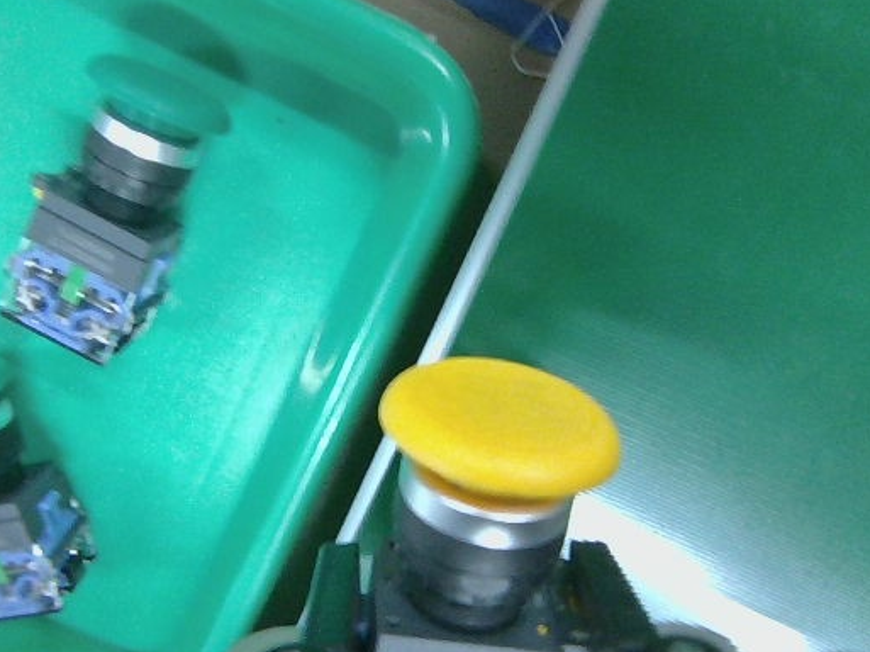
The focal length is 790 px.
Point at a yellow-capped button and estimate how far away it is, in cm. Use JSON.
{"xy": [501, 428], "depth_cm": 12.6}
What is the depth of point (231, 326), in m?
0.247
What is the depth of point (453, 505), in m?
0.120
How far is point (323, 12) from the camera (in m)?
0.199
